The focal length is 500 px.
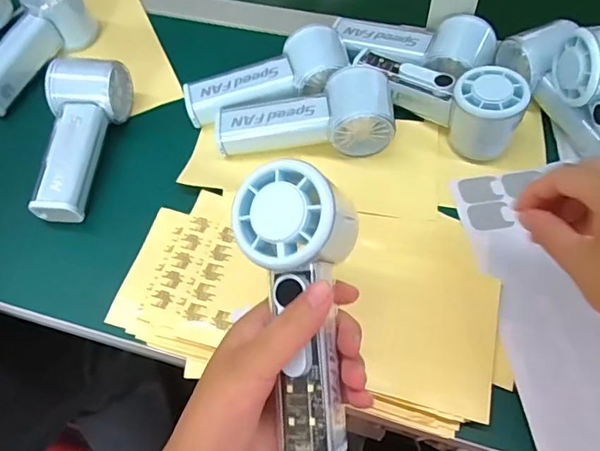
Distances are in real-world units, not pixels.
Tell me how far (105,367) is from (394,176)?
1.450ft

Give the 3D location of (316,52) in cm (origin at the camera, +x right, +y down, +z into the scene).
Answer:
(1.5, -15.8, 45.5)

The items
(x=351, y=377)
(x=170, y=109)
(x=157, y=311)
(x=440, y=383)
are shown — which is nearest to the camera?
(x=351, y=377)

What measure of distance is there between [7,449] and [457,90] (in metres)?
0.584

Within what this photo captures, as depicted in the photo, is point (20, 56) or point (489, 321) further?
point (20, 56)

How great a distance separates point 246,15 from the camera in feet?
2.240

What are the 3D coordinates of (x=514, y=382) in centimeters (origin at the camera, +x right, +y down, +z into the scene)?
(14.5, 10.5, 33.6)

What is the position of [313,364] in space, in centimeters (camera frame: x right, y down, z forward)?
(0.7, 7.1, 25.5)

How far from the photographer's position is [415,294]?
36.9 cm

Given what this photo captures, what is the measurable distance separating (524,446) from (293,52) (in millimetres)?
360

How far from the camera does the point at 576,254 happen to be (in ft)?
0.914

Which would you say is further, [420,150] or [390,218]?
[420,150]

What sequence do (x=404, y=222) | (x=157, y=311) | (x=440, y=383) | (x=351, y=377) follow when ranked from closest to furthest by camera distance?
(x=351, y=377) → (x=440, y=383) → (x=157, y=311) → (x=404, y=222)

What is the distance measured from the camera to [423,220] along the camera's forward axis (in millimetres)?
405

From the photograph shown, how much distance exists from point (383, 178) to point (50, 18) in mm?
367

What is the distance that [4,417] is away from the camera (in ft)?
1.766

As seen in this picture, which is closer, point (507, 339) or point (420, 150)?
point (507, 339)

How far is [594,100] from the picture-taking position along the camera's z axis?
0.376 metres

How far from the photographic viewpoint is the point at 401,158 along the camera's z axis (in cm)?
44.0

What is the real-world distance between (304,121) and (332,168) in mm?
46

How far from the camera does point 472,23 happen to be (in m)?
0.456

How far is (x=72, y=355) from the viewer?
0.594m

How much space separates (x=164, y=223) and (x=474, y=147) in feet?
0.878
